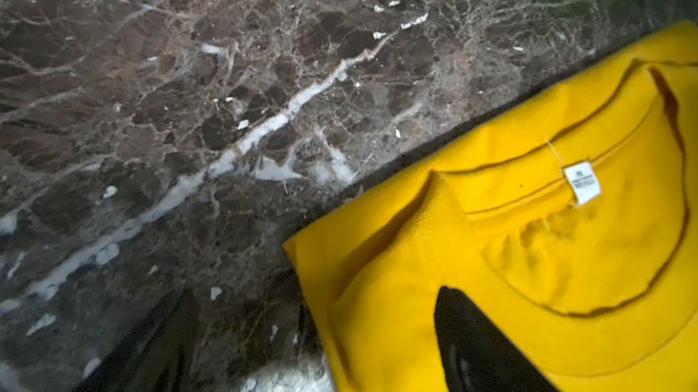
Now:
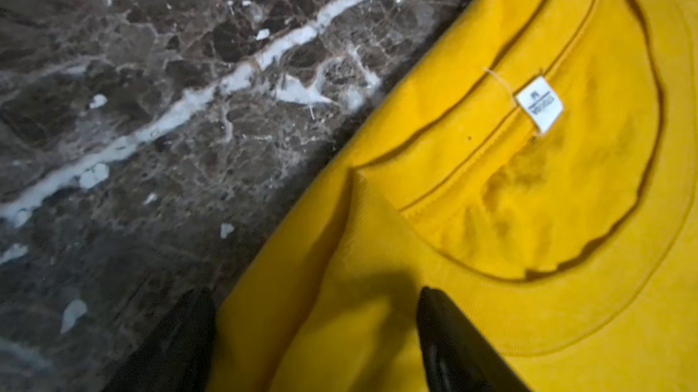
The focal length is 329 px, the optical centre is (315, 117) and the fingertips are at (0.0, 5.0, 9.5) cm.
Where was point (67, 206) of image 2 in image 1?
[86, 280]
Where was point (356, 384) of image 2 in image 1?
out of view
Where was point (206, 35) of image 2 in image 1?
[196, 129]
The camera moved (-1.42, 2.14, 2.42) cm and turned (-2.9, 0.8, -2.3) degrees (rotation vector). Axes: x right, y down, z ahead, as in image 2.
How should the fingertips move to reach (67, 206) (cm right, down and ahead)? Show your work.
Match in image 1: (86, 280)
Lens distortion: small, but non-square pixels can throw off triangulation
Depth ≈ 9.4 cm
Right of the camera = (x - centre x) * depth / focal length = (67 - 315) * 9.4 / 329 = -7.1 cm
Down from the camera = (y - centre y) * depth / focal length = (206 - 117) * 9.4 / 329 = 2.5 cm
Offset = (right, down, depth) - fingertips = (-7.1, 2.5, 9.4) - (0.0, 5.0, 9.5) = (-7.1, -2.5, -0.1) cm
Would the fingertips close on that exact spot? no
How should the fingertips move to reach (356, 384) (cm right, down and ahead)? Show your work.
Match in image 1: out of view, so can't triangulate
Depth ≈ 8.7 cm
Right of the camera ≈ 1.1 cm
Down from the camera ≈ 6.6 cm
Offset = (right, down, depth) - fingertips = (1.1, 6.6, 8.7) - (0.0, 5.0, 9.5) = (1.1, 1.6, -0.8) cm
Would the fingertips close on that exact spot? maybe
